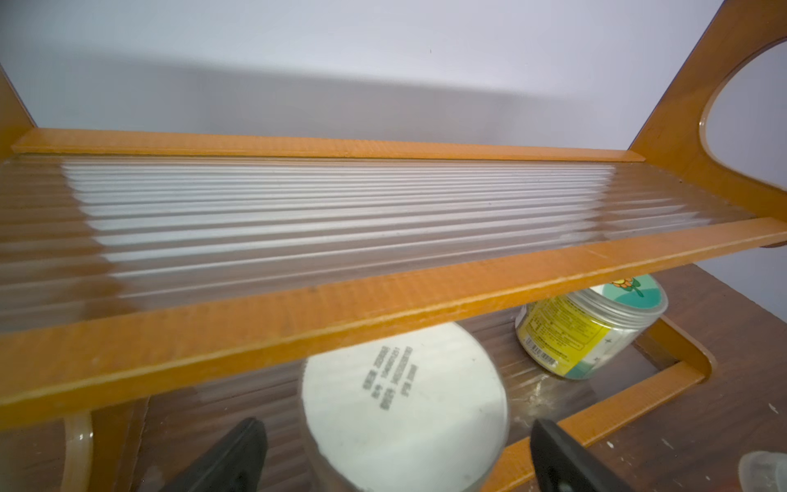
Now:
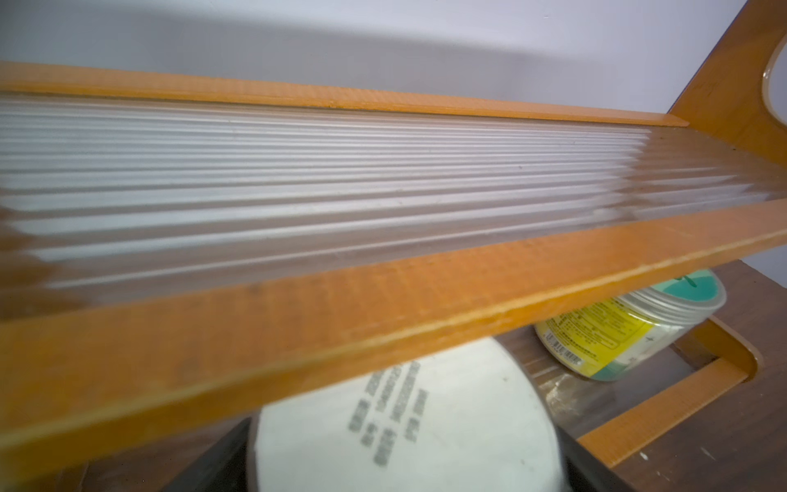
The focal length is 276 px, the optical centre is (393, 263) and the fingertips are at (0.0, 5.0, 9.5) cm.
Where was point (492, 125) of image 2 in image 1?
[470, 169]
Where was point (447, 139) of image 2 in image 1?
[433, 183]
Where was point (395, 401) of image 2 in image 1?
[394, 371]
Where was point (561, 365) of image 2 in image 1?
[539, 366]
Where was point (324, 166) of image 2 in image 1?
[344, 207]
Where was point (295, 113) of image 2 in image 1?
[319, 163]
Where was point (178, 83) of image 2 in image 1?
[235, 142]
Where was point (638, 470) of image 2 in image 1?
[605, 456]
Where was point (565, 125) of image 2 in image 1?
[535, 164]
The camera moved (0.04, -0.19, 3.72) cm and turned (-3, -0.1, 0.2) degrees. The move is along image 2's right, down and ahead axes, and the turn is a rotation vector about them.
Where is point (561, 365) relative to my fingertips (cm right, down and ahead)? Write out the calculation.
In image 1: (539, 366)
Lens distortion: small
With the camera's turn undone = (539, 366) rotated by (3, 0.1, -0.2) degrees = (537, 349)
Disparity in x = 537 - 561 = -24 px
Pixels from centre = 537 - 393 = 144 px
Depth = (focal length · move right - pixels from centre · move ahead) / disparity = (276 · 0.04 - 144 · 3.72) / (-24) = (11.04 - 535.68) / (-24) = -524.64 / (-24) = 21.9 cm
Right of the camera ≈ 13.3 cm
Down from the camera ≈ 7.5 cm
From the fingertips = (right, down, depth) - fingertips = (13.3, 7.5, 21.9) - (0.0, 5.0, 9.5) = (13.3, 2.5, 12.4) cm
Between the fingers? no
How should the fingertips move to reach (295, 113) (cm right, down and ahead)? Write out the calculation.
In image 1: (319, 163)
Lens distortion: small
With the camera's turn undone = (319, 163) rotated by (3, 0.1, -0.2) degrees = (318, 147)
Disparity in y = 147 - 113 = 34 px
Pixels from centre = 147 - 263 = -116 px
Depth = (focal length · move down - pixels from centre · move ahead) / disparity = (276 · (-0.19) - (-116) · 3.72) / 34 = (-52.44 - (-431.52)) / 34 = 379.08 / 34 = 11.1 cm
Right of the camera ≈ -4.0 cm
Down from the camera ≈ -5.6 cm
From the fingertips = (right, down, depth) - fingertips = (-4.0, -5.6, 11.1) - (0.0, 5.0, 9.5) = (-4.0, -10.6, 1.6) cm
Between the fingers? no
